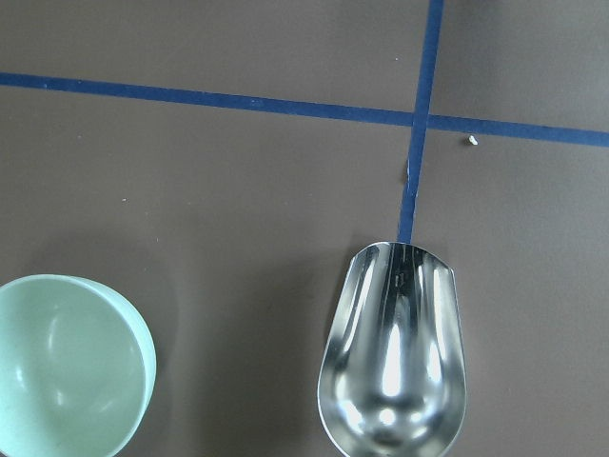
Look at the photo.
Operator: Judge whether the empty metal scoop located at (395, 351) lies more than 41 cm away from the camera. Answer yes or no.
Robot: no
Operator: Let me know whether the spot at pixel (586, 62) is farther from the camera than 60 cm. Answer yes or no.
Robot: no
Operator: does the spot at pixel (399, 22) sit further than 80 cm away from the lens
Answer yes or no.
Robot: no
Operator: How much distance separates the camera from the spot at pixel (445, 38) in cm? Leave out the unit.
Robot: 31.1
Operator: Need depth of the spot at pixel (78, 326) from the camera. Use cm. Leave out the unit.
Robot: 33.8
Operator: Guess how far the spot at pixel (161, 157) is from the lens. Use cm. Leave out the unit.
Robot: 33.5
